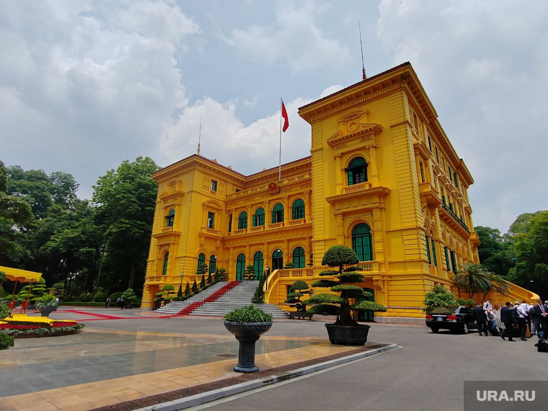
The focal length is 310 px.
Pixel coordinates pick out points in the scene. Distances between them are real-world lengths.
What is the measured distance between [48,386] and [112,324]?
12.8 meters

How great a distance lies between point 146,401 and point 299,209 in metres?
26.7

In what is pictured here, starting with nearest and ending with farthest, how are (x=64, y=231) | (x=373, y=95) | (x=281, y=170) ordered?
(x=373, y=95) → (x=281, y=170) → (x=64, y=231)

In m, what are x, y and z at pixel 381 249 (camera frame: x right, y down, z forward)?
(6.88, 2.83, 20.02)

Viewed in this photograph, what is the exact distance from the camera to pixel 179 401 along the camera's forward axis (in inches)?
164

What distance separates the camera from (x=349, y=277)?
424 inches

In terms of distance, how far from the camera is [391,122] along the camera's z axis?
72.3 ft

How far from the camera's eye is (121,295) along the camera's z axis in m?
36.0

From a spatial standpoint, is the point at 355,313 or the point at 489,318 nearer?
the point at 489,318

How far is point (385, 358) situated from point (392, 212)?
1418cm

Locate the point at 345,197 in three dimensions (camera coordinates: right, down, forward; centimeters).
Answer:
(503, -58, 2198)

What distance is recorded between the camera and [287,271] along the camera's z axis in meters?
25.0

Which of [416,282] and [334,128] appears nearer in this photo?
[416,282]

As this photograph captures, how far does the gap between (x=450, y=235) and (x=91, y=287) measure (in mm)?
45537

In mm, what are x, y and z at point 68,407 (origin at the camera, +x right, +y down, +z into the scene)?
(-2563, 2518, 3906)

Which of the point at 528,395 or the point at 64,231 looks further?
the point at 64,231

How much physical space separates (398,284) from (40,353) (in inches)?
695

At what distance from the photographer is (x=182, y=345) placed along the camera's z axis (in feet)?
30.3

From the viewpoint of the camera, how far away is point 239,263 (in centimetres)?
3341

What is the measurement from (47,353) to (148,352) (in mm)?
2370

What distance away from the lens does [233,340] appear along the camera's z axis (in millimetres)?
10523

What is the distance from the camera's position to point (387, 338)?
11625 millimetres

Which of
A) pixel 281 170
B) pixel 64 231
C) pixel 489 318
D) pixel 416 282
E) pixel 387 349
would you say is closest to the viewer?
pixel 387 349
